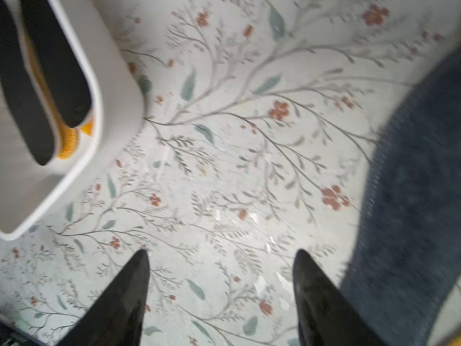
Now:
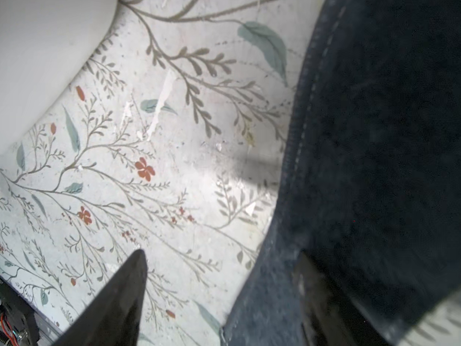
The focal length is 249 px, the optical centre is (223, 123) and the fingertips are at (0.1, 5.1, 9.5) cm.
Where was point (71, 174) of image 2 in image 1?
[108, 215]
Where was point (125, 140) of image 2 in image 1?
[145, 186]
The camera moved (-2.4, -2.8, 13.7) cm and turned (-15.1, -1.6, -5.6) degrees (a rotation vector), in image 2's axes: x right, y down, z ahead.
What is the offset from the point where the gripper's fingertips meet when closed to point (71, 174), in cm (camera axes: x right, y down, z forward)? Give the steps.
In image 1: (108, 215)
Lens distortion: small
Corrected for the turn = (108, 215) rotated by (15.1, 1.6, 5.6) degrees = (117, 135)
Parallax in x = 117 − 71 = 46 px
Pixels from centre = 117 − 223 = -106 px
Depth = (focal length × move right − pixels from centre × move ahead) / parallax = (249 × (-2.4) − (-106) × 13.7) / 46 = (-597.6 − (-1452.2)) / 46 = 854.6 / 46 = 18.6 cm
Right of the camera ≈ -11.4 cm
Down from the camera ≈ 3.6 cm
From the fingertips = (right, down, depth) − fingertips = (-11.4, 3.6, 18.6) − (0.1, 5.1, 9.5) = (-11.5, -1.5, 9.1) cm
Between the fingers? no
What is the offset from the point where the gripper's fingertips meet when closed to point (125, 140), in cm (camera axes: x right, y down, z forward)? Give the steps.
In image 1: (145, 186)
Lens distortion: small, but non-square pixels can throw off triangulation
Depth ≈ 14.7 cm
Right of the camera = (x − centre x) × depth / focal length = (125 − 223) × 14.7 / 249 = -5.8 cm
Down from the camera = (y − centre y) × depth / focal length = (140 − 123) × 14.7 / 249 = 1.0 cm
From the fingertips = (right, down, depth) − fingertips = (-5.8, 1.0, 14.7) − (0.1, 5.1, 9.5) = (-5.9, -4.1, 5.2) cm
Between the fingers? no
